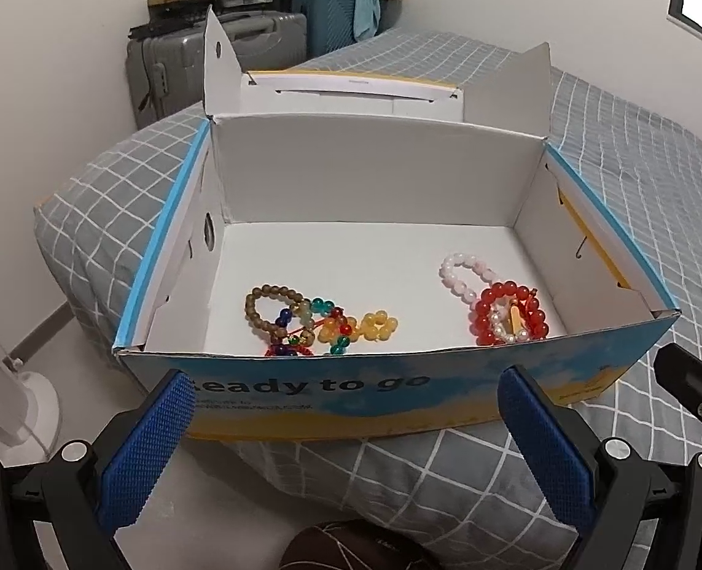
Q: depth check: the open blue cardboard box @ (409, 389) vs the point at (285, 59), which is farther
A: The point at (285, 59).
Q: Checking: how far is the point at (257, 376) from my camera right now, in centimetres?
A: 16.1 cm.
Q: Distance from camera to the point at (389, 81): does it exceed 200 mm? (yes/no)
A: Yes.
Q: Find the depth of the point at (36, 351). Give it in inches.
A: 31.5 in.
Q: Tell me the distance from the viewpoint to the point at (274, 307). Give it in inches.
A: 12.2 in.
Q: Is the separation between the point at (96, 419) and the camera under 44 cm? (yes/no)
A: No.
